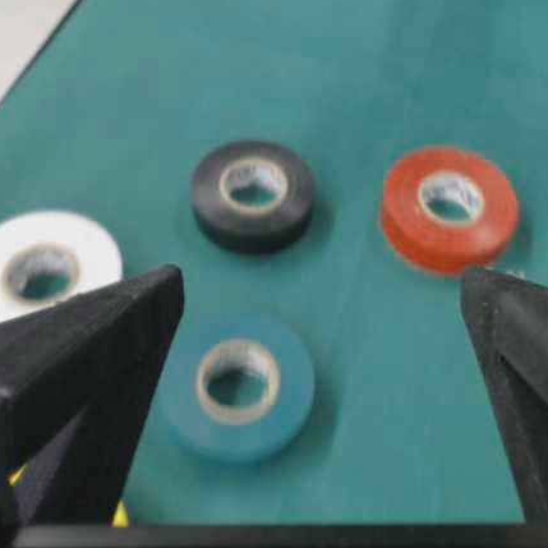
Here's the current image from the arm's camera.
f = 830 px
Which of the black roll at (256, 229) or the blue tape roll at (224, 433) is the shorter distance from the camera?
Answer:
The blue tape roll
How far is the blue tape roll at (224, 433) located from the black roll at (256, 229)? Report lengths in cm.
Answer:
Roughly 11.1 cm
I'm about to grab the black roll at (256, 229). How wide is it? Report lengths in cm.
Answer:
Roughly 6.3 cm
